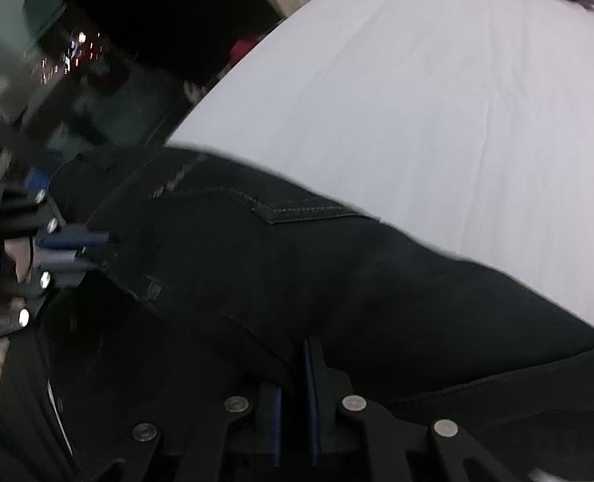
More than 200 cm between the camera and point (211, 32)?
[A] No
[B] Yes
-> A
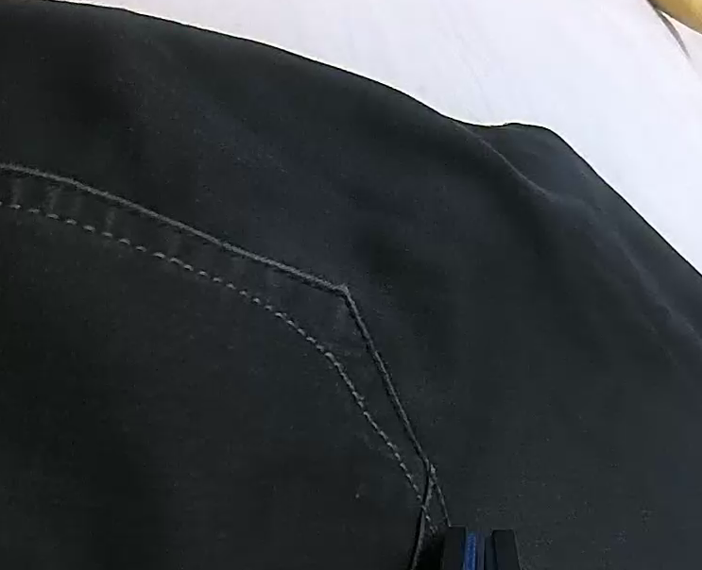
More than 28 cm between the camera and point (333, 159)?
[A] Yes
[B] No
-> B
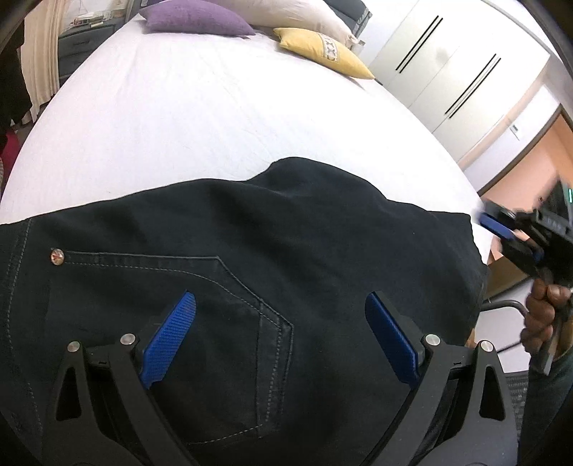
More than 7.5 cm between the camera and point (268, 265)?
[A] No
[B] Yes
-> B
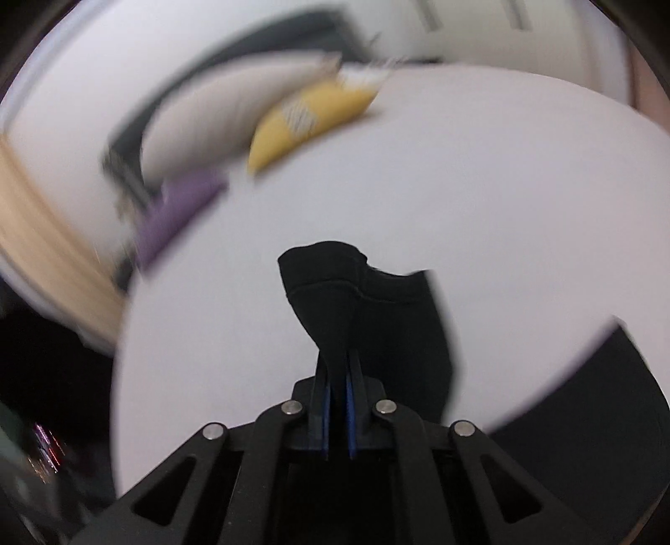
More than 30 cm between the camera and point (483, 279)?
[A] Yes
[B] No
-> B
